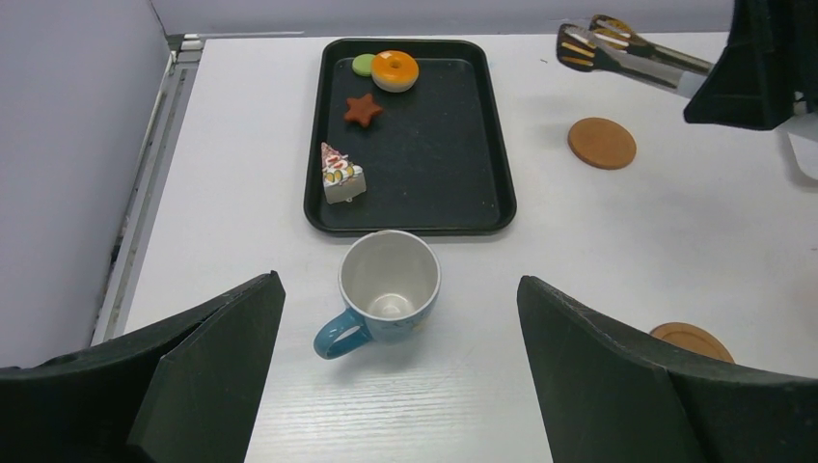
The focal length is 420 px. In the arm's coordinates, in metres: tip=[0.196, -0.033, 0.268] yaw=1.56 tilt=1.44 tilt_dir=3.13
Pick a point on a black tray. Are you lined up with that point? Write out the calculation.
Black tray: pixel (427, 151)
Spot straight below the gripper: (401, 408)
Gap right in the image ≈ 0.026 m
Gap up in the image ≈ 0.311 m
Image right, in the arm's axes = (cos(yaw), sin(yaw)) = (cos(1.56), sin(1.56)) = (0.011, 1.000)
Image up, in the arm's axes = (-sin(yaw), cos(yaw)) = (-1.000, 0.011)
Move = gap right · image right + gap up · image up = 0.026 · (0.011, 1.000) + 0.311 · (-1.000, 0.011) = (-0.311, 0.029) m
Goal = tip + move = (0.196, -0.033) + (-0.311, 0.029) = (-0.115, -0.004) m
Length of the move = √((-0.311)² + 0.029²) = 0.312 m
Lined up (within 0.02 m)? 0.312 ≥ 0.02, so no
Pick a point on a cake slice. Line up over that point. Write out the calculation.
Cake slice: pixel (344, 183)
Spot straight below the gripper: (401, 408)
Gap right in the image ≈ -0.069 m
Gap up in the image ≈ 0.229 m
Image right, in the arm's axes = (cos(yaw), sin(yaw)) = (cos(1.56), sin(1.56)) = (0.011, 1.000)
Image up, in the arm's axes = (-sin(yaw), cos(yaw)) = (-1.000, 0.011)
Move = gap right · image right + gap up · image up = -0.069 · (0.011, 1.000) + 0.229 · (-1.000, 0.011) = (-0.230, -0.066) m
Goal = tip + move = (0.196, -0.033) + (-0.230, -0.066) = (-0.034, -0.099) m
Length of the move = √((-0.230)² + (-0.066)²) = 0.239 m
Lined up before moving (within 0.02 m)? 0.239 ≥ 0.02, so no
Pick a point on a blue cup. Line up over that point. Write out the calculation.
Blue cup: pixel (390, 265)
Spot straight below the gripper: (401, 408)
Gap right in the image ≈ -0.013 m
Gap up in the image ≈ 0.115 m
Image right, in the arm's axes = (cos(yaw), sin(yaw)) = (cos(1.56), sin(1.56)) = (0.011, 1.000)
Image up, in the arm's axes = (-sin(yaw), cos(yaw)) = (-1.000, 0.011)
Move = gap right · image right + gap up · image up = -0.013 · (0.011, 1.000) + 0.115 · (-1.000, 0.011) = (-0.115, -0.012) m
Goal = tip + move = (0.196, -0.033) + (-0.115, -0.012) = (0.081, -0.045) m
Length of the move = √((-0.115)² + (-0.012)²) = 0.116 m
Lined up before moving (within 0.02 m)? 0.116 ≥ 0.02, so no
